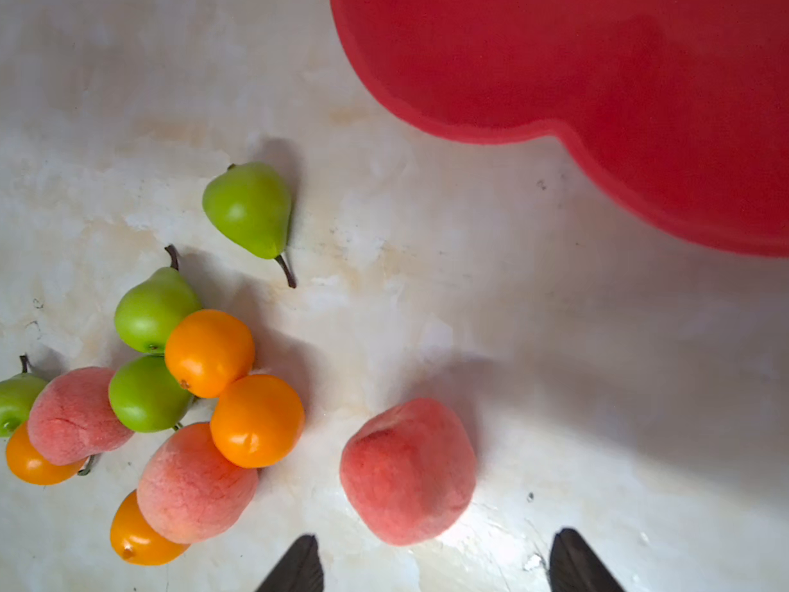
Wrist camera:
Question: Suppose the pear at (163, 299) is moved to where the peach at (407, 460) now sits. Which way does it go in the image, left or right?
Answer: right

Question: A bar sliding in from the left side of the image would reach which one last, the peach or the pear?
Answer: the peach

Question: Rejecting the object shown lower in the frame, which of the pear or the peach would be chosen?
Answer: the pear

